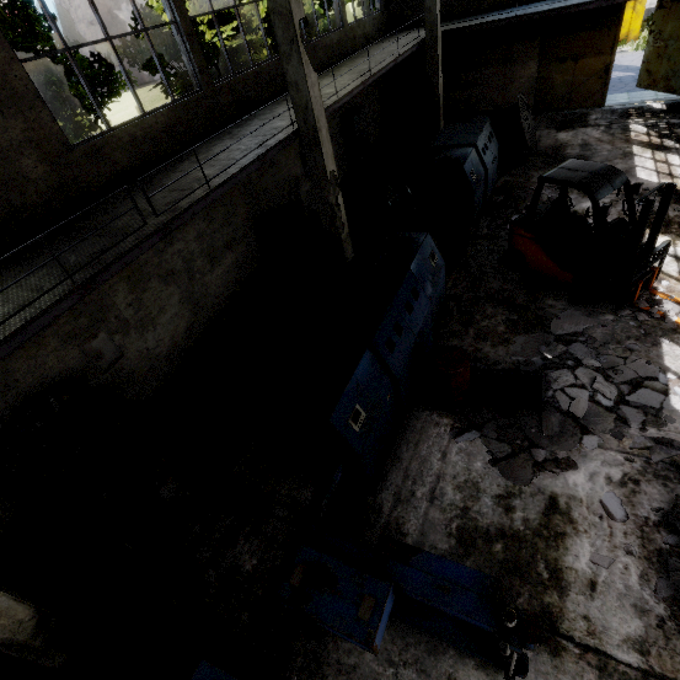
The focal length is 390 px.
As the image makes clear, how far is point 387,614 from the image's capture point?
12.8 ft

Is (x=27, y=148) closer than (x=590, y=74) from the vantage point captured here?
Yes

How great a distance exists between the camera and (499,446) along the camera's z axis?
257 inches

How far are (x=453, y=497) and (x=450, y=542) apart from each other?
0.67m

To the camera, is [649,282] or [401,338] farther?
[649,282]

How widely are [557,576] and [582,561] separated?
0.39m

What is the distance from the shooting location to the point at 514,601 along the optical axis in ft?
16.5

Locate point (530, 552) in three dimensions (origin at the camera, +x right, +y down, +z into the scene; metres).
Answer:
(2.53, 2.84, 5.37)

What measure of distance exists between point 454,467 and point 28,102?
8.96 m

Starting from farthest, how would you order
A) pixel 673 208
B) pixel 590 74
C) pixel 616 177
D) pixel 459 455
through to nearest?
pixel 590 74 → pixel 673 208 → pixel 616 177 → pixel 459 455

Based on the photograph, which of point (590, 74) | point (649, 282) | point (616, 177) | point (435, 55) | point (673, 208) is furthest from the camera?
point (590, 74)

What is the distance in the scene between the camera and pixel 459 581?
3.90 meters

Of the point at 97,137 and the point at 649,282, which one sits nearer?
the point at 97,137

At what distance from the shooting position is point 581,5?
43.0 ft

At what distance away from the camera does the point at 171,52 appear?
1821 cm

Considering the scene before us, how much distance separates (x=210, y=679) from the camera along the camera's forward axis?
3.73m

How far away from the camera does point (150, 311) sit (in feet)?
28.4

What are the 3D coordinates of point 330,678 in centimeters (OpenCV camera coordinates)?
(-13, 407, 481)

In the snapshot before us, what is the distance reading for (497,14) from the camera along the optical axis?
15.1 meters

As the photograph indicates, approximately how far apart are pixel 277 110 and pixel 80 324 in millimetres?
7222

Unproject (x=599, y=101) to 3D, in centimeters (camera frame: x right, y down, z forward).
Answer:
(1094, -1010, 1671)

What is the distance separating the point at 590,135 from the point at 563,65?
158 inches

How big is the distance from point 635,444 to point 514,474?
1.88 m
